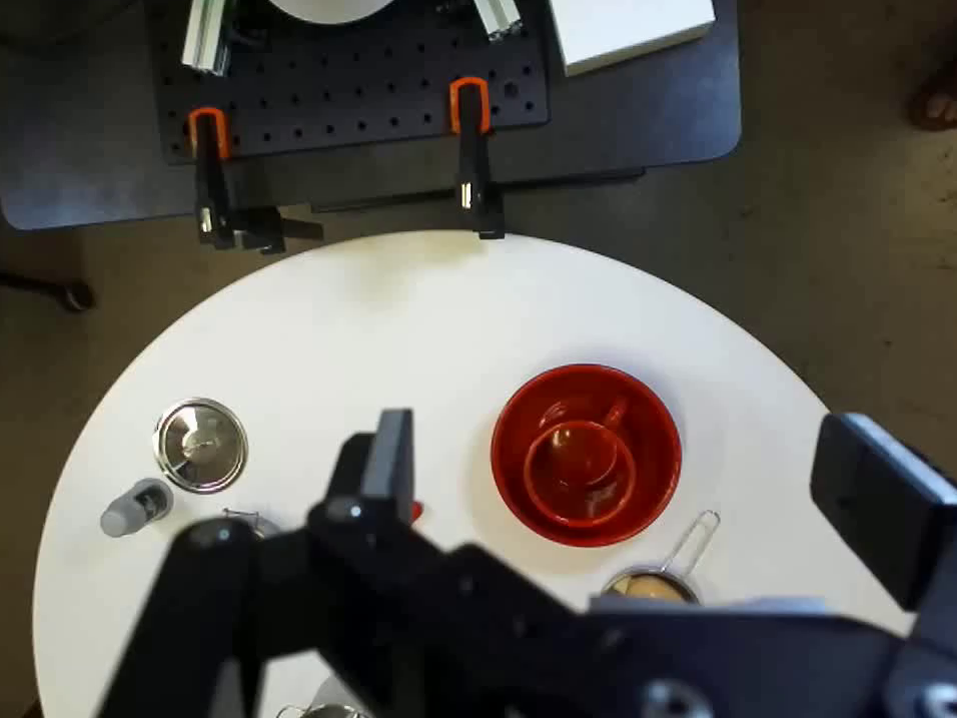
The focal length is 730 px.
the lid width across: 96 millimetres.
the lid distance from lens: 748 millimetres.
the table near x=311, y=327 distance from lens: 714 millimetres.
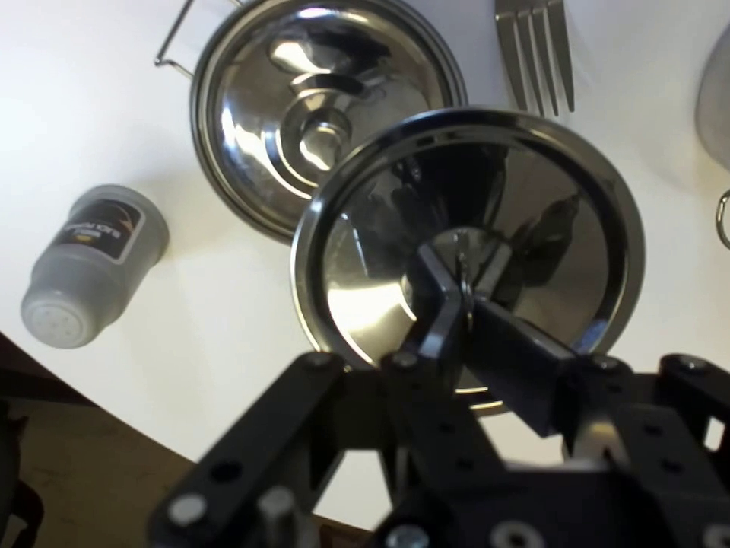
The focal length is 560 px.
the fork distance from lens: 212 millimetres.
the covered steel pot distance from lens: 192 millimetres.
